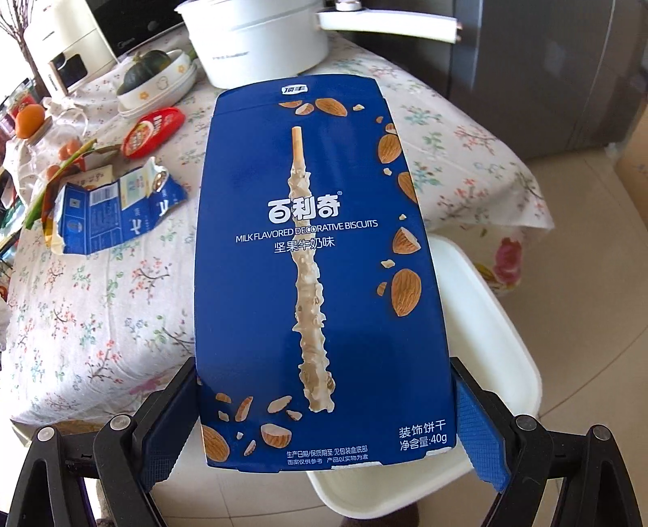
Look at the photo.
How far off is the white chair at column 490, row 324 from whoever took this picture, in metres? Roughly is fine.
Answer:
0.25 m.
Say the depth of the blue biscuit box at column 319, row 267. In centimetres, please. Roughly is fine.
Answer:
10 cm.
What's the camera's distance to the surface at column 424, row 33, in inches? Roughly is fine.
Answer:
11 in.
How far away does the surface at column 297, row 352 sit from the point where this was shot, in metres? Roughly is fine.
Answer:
0.09 m.
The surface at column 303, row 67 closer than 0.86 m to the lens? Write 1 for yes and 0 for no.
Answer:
1
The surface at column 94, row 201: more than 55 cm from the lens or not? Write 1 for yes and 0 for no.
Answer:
0
